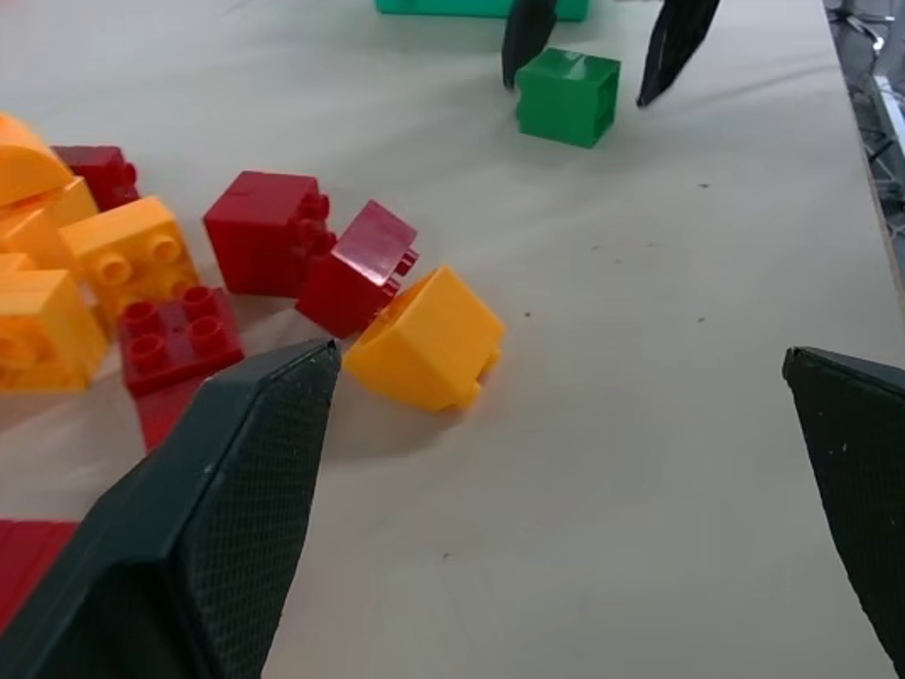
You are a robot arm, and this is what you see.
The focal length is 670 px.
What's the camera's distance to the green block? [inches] around 12 inches
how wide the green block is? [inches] around 2 inches
